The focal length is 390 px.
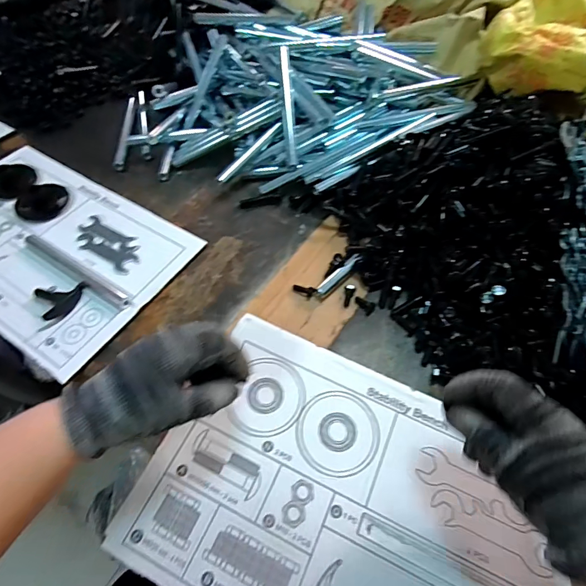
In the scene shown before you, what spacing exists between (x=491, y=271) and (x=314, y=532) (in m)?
0.303

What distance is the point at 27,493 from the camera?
9.49 inches

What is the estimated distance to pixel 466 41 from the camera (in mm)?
596

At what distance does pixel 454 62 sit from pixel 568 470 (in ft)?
1.978

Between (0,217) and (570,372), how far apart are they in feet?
2.327

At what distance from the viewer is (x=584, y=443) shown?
0.230 metres

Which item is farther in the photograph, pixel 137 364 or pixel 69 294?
pixel 69 294

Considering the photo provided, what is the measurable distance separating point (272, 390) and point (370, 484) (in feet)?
0.385

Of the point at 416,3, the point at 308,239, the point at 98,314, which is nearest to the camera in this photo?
the point at 98,314

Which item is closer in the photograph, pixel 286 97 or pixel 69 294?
pixel 69 294

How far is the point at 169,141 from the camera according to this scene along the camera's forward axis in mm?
606

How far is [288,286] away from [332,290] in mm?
54

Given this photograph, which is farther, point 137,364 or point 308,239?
point 308,239

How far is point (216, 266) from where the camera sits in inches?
19.31

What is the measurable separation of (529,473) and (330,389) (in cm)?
17.7

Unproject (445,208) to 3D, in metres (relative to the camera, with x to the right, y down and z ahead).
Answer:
(0.180, -0.100, 0.462)

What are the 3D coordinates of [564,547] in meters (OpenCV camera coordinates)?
(0.151, 0.142, 0.218)

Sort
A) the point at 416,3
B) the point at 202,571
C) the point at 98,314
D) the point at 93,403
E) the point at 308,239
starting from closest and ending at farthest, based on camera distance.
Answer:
the point at 93,403 → the point at 202,571 → the point at 98,314 → the point at 308,239 → the point at 416,3

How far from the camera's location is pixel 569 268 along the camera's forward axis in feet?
1.333

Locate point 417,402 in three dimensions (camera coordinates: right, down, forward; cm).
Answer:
(11.8, 10.3, 37.1)

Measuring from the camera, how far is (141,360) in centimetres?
25.5

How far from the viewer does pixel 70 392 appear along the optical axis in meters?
0.258

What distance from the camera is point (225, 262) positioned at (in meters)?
0.495
